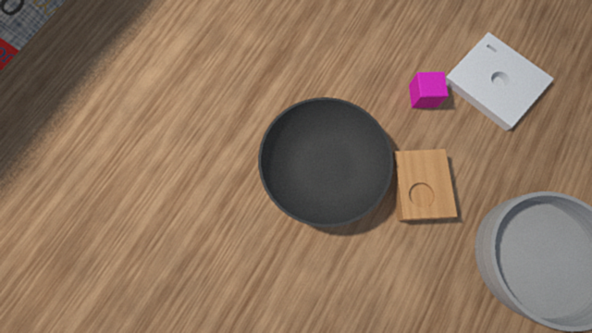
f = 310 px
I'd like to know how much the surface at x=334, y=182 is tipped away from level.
0°

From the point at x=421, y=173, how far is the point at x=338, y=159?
3.6 in

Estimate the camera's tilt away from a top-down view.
14°

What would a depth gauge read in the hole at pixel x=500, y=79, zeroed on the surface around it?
0.4 in

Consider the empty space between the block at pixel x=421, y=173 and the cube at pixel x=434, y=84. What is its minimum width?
2.3 in

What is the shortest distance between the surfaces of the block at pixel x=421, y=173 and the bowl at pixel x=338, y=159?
0.4 in

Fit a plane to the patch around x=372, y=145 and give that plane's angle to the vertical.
42°

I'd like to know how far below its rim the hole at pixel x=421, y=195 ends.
0.2 in

